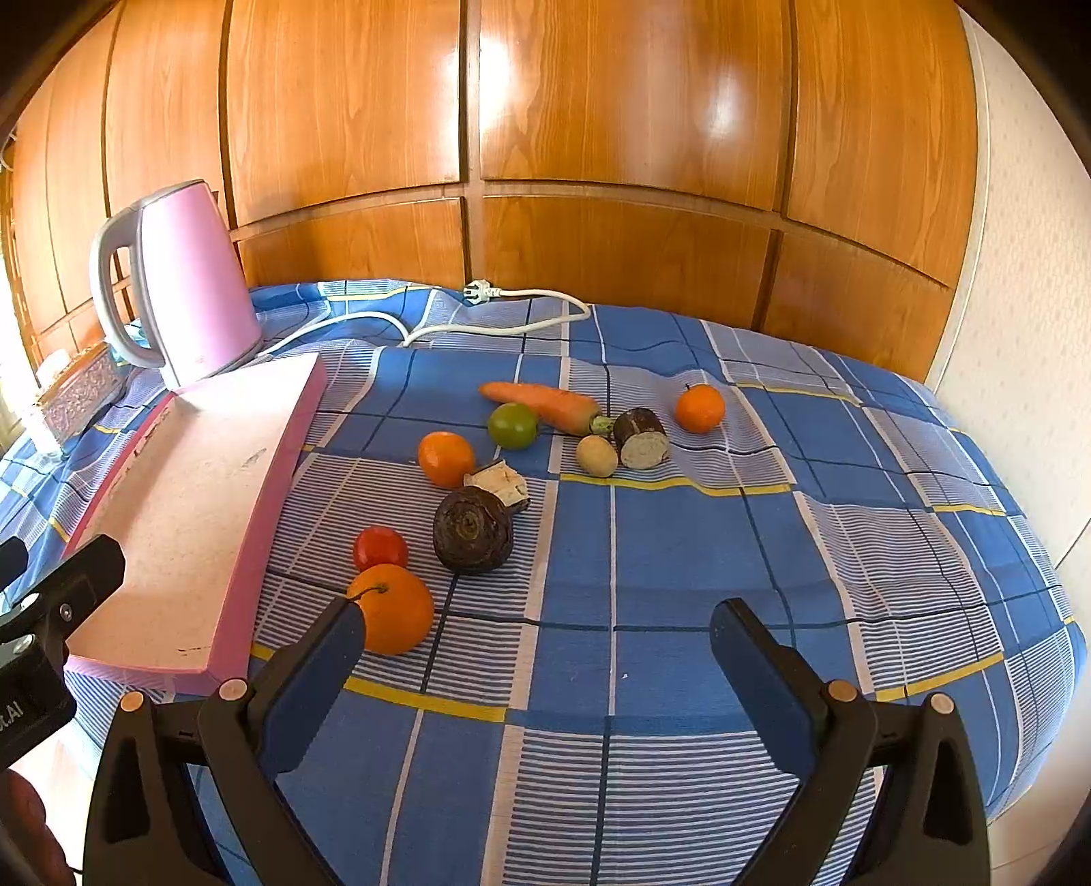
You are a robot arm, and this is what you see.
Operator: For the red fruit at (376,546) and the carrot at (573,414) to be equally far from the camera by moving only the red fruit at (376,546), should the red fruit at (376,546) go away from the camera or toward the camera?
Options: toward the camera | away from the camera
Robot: away from the camera
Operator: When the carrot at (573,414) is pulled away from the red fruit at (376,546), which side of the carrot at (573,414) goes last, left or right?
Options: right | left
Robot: left
